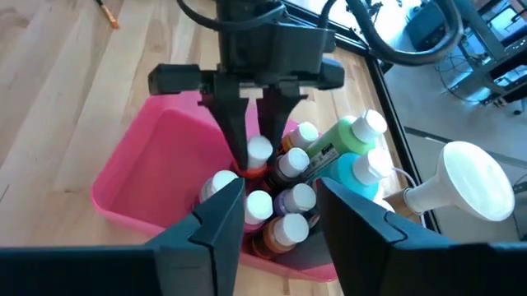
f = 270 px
The pink tray at (173, 151) has a depth from the camera of 13.4 in.
The arm's lateral step to align the jaws with the pink tray at (173, 151) is 4.9 in left.
